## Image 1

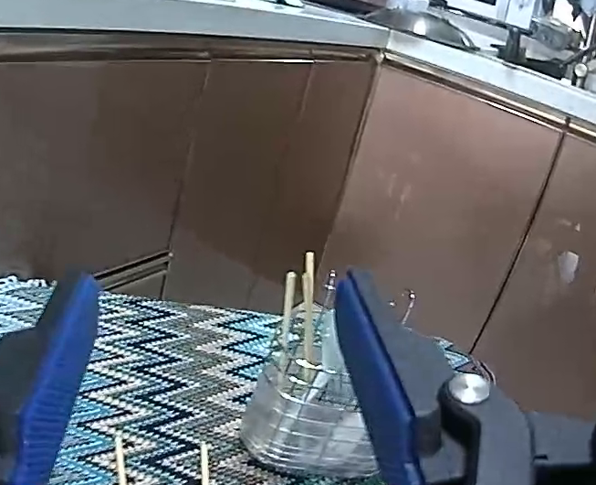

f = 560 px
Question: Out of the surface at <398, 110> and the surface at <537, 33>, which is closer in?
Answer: the surface at <398, 110>

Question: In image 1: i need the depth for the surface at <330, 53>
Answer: 39.6 in

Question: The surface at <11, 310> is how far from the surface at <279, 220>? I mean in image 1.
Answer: 25.8 in

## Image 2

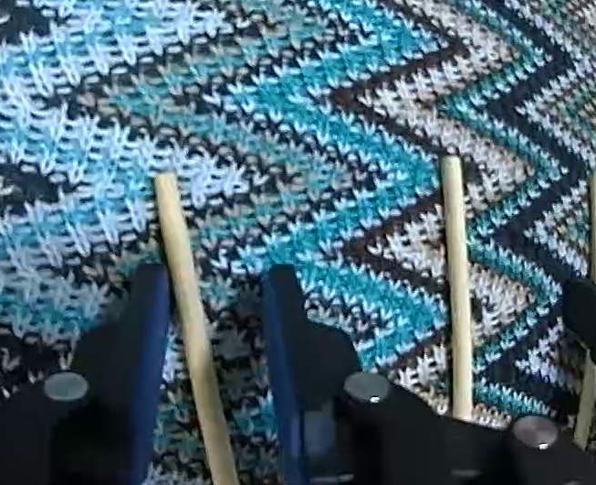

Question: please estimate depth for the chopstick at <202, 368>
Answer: 4.9 in

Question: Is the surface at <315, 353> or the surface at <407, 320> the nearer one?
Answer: the surface at <315, 353>

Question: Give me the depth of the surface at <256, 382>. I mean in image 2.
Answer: 5.2 in

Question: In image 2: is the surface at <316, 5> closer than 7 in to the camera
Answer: yes

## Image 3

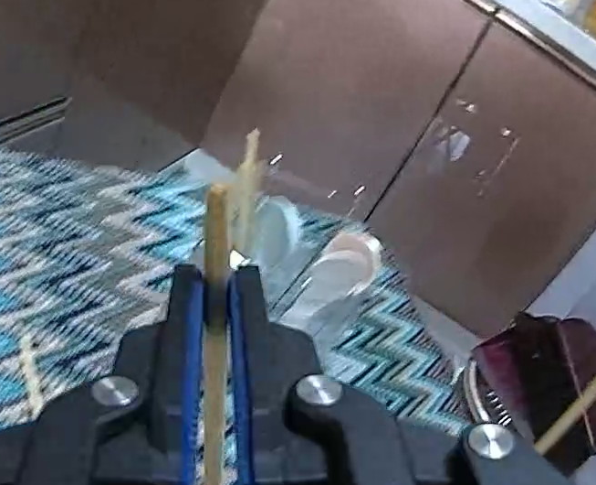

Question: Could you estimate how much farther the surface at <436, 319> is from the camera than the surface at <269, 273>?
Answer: 37.3 in

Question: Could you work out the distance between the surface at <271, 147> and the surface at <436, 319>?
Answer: 23.0 in

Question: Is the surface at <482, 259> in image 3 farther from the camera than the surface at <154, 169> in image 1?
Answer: yes

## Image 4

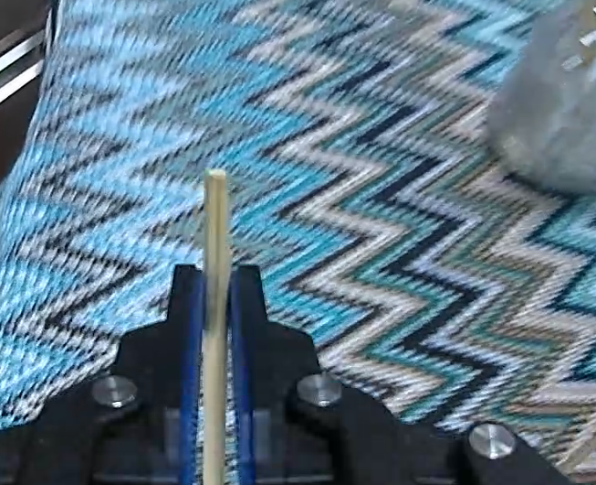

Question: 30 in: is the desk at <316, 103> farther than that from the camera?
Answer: no

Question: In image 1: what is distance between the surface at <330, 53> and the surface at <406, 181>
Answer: 14.8 in

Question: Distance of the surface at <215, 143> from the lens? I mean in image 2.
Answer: 5.0 in

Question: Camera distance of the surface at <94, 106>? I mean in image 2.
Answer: 4.5 in

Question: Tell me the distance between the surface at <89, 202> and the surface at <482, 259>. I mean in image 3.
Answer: 38.5 in

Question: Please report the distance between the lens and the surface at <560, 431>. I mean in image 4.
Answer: 10.3 in

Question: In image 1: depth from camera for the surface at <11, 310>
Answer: 21.6 in

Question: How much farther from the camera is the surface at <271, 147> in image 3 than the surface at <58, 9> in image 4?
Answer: 37.1 in

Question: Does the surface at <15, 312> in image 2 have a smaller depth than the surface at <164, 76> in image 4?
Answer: yes

